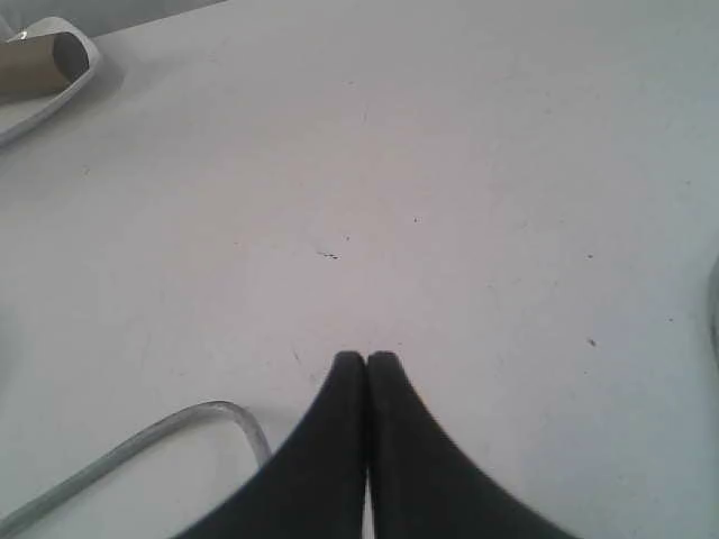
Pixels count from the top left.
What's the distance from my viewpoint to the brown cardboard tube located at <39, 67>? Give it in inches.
The depth is 20.2 inches.
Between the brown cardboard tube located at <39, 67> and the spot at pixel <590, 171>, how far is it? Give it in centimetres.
They're about 48.4 centimetres apart.
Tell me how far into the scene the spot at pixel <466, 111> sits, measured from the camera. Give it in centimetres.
Looks like 38.1 centimetres.
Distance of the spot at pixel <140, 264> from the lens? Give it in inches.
Somewhere near 13.6 inches.
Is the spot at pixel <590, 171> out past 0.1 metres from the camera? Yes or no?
yes
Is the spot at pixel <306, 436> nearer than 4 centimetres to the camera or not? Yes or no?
no
